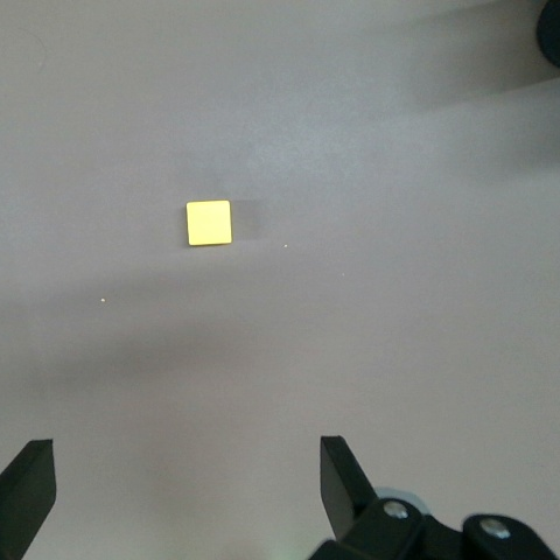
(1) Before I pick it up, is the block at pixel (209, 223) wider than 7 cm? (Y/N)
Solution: N
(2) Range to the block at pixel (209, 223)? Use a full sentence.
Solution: The depth of the block at pixel (209, 223) is 20.7 in.
